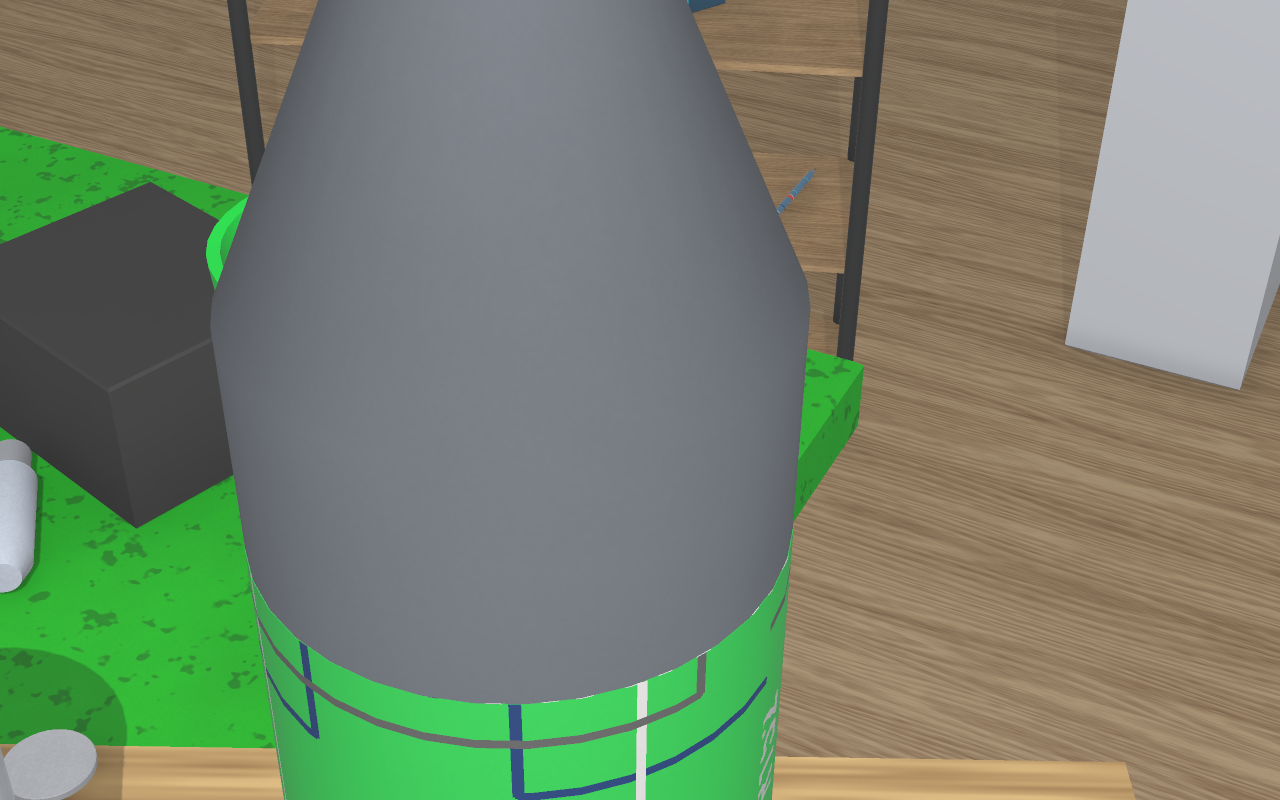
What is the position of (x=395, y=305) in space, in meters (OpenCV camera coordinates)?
(-0.027, -0.010, 0.191)

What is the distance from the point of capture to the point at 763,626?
233 mm

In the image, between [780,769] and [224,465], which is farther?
[224,465]

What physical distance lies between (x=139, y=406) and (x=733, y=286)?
0.966ft

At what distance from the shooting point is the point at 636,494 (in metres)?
0.20

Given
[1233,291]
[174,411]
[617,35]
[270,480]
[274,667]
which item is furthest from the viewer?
[1233,291]

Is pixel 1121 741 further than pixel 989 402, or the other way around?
pixel 989 402

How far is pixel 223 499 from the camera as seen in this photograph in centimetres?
48.8

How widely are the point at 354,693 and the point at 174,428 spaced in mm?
269

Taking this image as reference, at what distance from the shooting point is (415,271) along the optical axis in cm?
19.0

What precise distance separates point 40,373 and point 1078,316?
5.415 feet

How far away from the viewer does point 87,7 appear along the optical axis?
9.094 ft

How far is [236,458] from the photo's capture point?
0.719ft

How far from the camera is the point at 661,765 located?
0.23 metres

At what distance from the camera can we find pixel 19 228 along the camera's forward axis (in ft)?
2.00

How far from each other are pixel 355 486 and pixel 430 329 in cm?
2.2

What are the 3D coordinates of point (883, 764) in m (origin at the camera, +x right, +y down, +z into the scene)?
(0.057, 0.085, 0.407)
